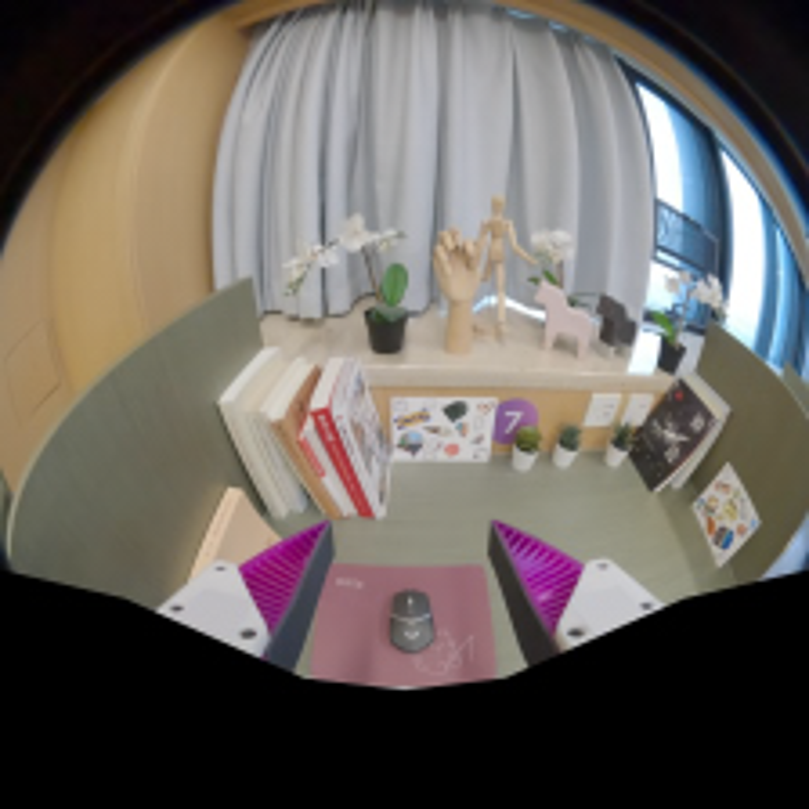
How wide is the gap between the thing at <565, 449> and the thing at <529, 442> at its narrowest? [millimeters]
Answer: ~47 mm
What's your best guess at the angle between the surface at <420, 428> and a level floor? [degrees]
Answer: ~81°
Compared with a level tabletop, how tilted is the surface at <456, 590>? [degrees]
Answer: ~1°
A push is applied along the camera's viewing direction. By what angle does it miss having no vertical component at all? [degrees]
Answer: ~34°
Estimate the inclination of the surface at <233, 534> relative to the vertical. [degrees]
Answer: ~10°
